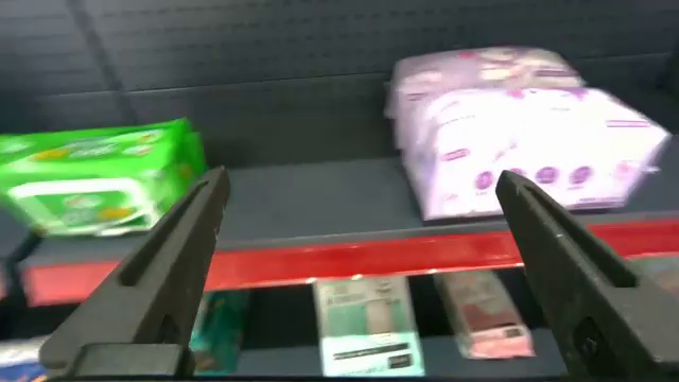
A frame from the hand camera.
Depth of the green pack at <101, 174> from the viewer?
I'd say 30.7 cm.
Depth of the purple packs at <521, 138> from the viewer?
I'd say 31.1 cm.
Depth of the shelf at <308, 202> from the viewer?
I'd say 39.6 cm.
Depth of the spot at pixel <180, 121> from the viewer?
I'd say 34.1 cm.
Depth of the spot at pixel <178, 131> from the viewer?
I'd say 33.3 cm.
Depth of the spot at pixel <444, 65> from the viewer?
I'd say 41.3 cm.
